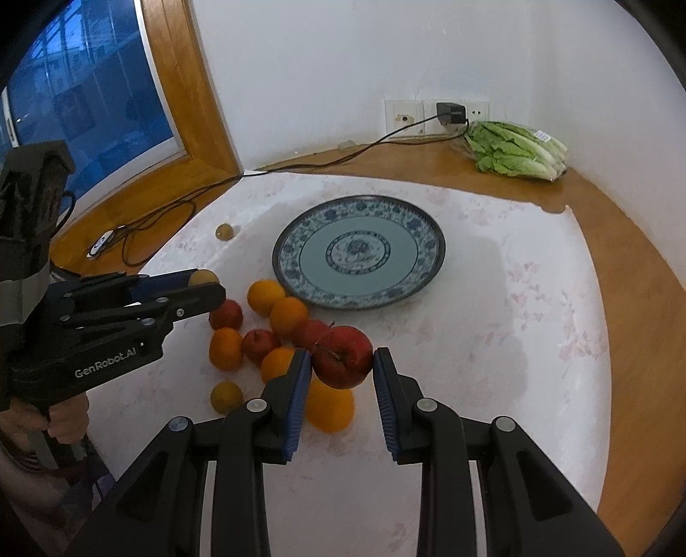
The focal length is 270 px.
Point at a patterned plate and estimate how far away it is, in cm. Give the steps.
Position in the image: (358, 252)
Endpoints: (272, 255), (444, 250)
Size in pixels = sqrt((444 - 272)^2 + (255 - 250)^2) = 172 px
Physical size ≈ 17.3 cm
Depth = focal length * physical size / size in pixels = 270 * 17.3 / 172 = 27.2 cm
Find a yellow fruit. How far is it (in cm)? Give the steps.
Position in the image: (265, 292)
Endpoints: (252, 309), (276, 282)
Size in pixels = sqrt((276 - 252)^2 + (309 - 282)^2) = 36 px
Physical size ≈ 3.2 cm
Depth = focal length * physical size / size in pixels = 270 * 3.2 / 36 = 24.0 cm
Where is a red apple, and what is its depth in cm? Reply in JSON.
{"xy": [341, 356], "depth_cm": 11.4}
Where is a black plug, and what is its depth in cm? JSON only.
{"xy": [451, 113], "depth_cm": 40.4}
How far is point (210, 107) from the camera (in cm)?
37.9
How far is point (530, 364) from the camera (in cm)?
16.4
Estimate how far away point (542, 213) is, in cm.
28.3
